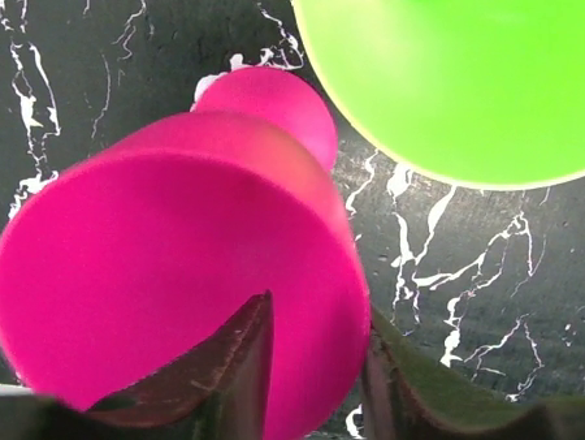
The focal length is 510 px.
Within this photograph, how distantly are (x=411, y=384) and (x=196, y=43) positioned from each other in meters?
0.212

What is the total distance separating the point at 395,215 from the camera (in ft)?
0.911

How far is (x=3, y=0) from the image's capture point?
247mm

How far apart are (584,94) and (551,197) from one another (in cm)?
18.1

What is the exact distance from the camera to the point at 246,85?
0.229 metres

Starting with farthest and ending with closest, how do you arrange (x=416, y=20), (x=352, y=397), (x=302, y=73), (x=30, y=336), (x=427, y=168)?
(x=352, y=397) → (x=302, y=73) → (x=416, y=20) → (x=30, y=336) → (x=427, y=168)

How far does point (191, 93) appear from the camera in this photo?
0.847 feet

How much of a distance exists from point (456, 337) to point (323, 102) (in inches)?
6.47

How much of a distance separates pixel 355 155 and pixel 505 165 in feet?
0.551

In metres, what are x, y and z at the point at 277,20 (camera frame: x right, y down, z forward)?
(-0.007, -0.093, 0.244)

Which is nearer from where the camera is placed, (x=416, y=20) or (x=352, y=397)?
(x=416, y=20)

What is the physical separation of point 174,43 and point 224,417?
0.213 metres

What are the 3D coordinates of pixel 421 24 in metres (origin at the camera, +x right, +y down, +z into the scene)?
(0.057, -0.087, 0.227)

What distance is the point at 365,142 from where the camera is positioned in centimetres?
26.4

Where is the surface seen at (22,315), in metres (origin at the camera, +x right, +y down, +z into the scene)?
(-0.063, 0.022, 0.121)

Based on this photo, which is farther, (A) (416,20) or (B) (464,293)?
(B) (464,293)

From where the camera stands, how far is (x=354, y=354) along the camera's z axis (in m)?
0.123

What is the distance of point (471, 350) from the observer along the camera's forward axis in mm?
309

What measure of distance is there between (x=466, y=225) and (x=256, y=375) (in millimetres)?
198

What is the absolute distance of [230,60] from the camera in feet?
0.825

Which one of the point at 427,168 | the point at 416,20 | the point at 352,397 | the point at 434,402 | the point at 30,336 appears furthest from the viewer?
the point at 352,397

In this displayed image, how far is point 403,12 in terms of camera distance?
0.229 m

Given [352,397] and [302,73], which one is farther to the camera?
[352,397]
